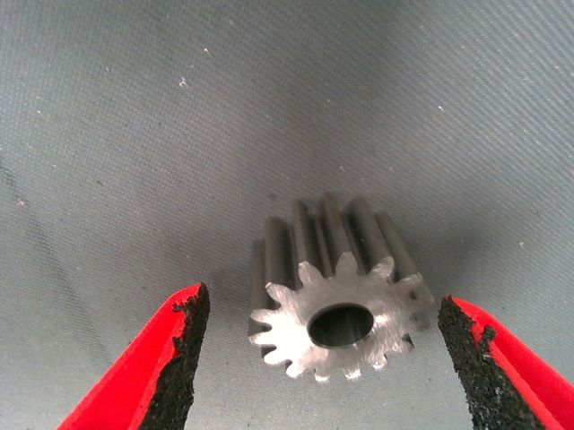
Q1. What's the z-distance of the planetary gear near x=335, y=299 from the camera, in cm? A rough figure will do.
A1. About 7 centimeters.

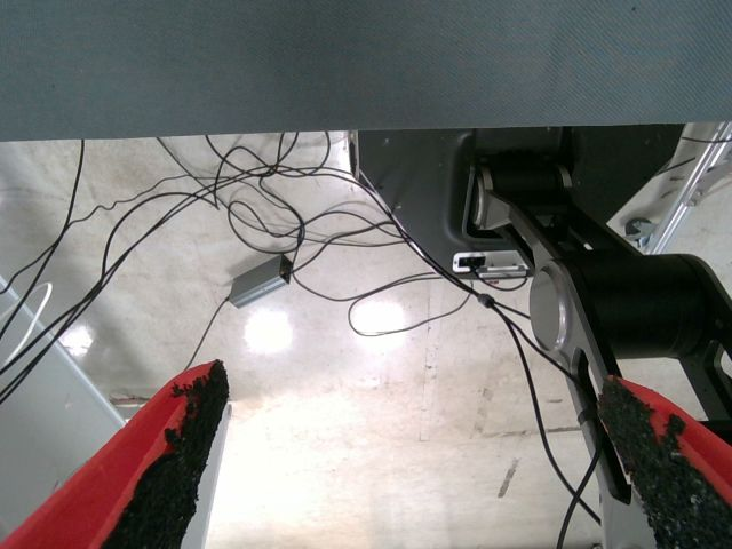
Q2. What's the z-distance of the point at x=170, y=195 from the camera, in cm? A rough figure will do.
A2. About 121 centimeters.

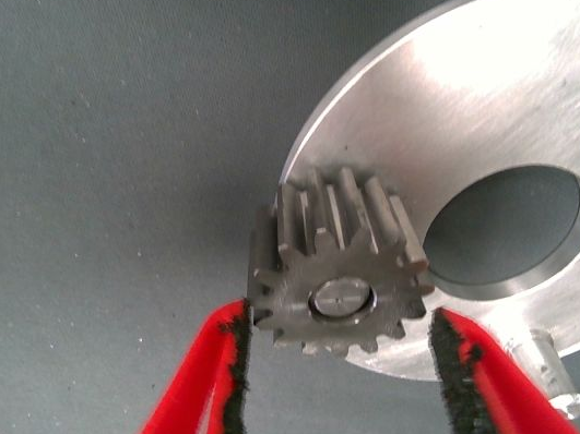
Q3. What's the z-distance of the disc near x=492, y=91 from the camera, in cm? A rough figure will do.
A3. About 10 centimeters.

